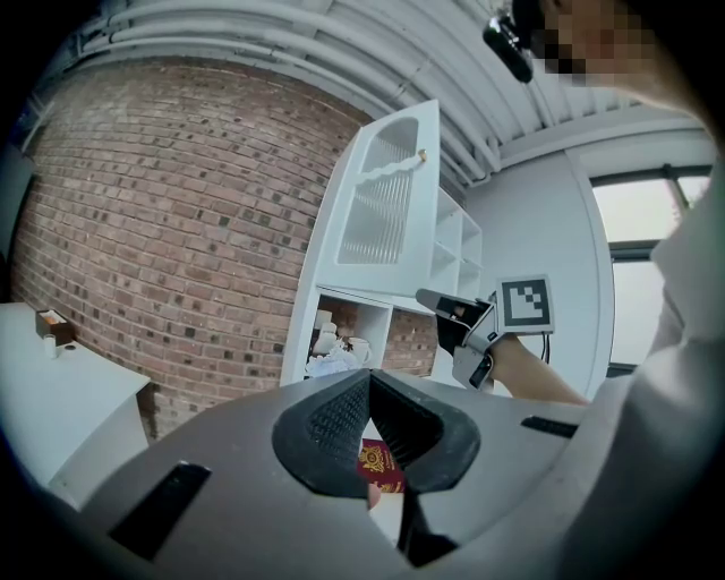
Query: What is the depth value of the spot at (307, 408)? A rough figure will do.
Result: Depth: 0.06 metres.
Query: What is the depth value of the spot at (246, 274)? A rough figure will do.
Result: Depth: 0.62 metres.
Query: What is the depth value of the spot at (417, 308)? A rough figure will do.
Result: Depth: 0.70 metres.
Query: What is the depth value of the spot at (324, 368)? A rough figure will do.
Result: Depth: 0.34 metres.
